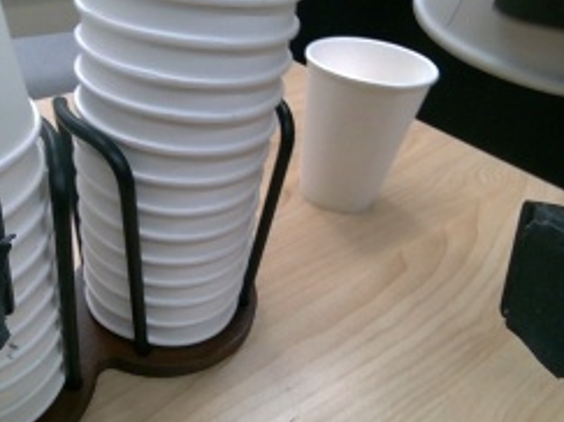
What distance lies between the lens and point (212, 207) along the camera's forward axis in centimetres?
20.8

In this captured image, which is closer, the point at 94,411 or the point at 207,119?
the point at 207,119

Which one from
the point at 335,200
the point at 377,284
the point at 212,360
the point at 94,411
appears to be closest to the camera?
the point at 94,411

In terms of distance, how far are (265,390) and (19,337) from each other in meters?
0.128

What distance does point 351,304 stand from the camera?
318 mm

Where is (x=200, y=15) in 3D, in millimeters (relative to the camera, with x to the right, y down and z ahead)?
(-26, -63, 160)

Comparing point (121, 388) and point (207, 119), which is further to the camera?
point (121, 388)

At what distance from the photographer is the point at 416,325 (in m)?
0.313

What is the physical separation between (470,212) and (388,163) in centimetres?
9.3

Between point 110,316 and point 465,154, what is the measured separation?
0.384 metres

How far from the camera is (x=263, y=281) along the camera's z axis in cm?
32.0

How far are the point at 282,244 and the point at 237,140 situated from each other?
0.166 meters

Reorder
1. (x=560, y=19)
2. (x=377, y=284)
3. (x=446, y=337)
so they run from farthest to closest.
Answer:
(x=377, y=284) > (x=446, y=337) > (x=560, y=19)

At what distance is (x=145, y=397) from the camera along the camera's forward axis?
0.787ft

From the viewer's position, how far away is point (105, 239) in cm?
21.6

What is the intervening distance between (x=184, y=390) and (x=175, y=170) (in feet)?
0.394

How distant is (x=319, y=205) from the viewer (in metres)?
0.396

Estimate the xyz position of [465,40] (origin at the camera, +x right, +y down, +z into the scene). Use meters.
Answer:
(0.060, -0.056, 0.177)

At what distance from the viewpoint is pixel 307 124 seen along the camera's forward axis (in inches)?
14.60

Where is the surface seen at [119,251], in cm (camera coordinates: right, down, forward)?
(-7.2, 1.8, 21.5)

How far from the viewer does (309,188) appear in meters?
0.395

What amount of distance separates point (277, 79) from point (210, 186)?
49mm
